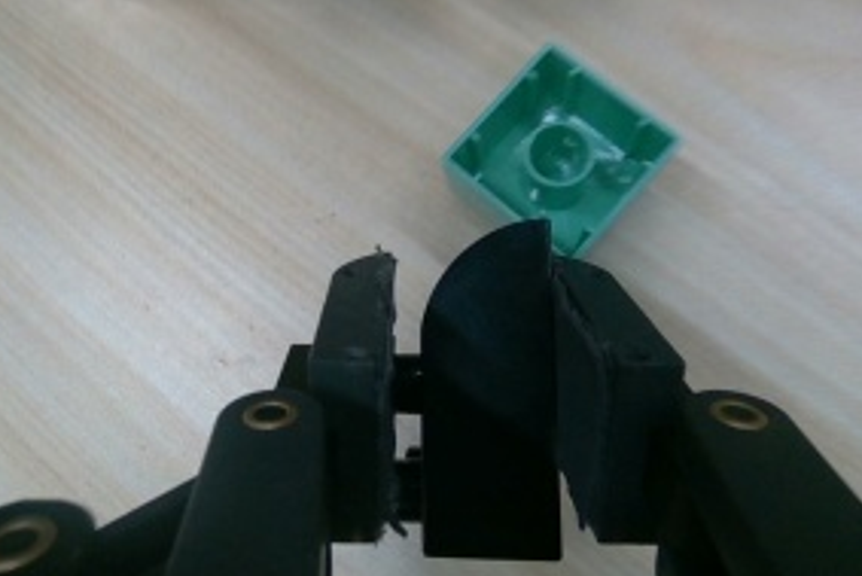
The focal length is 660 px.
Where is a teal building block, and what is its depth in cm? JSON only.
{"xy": [561, 150], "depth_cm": 13.3}
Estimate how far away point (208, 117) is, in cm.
15.9
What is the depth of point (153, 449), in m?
0.145
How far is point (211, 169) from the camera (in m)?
0.157
